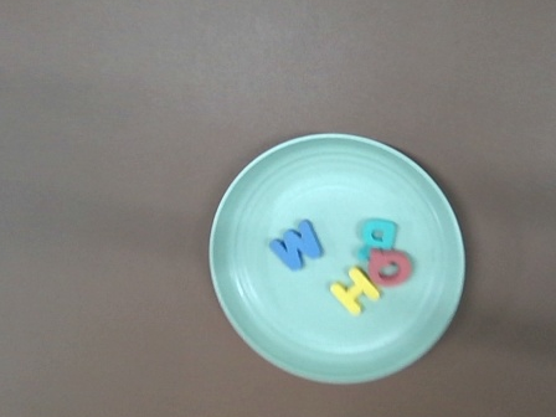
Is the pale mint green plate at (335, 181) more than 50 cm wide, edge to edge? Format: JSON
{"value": false}
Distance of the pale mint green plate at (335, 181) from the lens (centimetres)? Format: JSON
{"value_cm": 37.5}
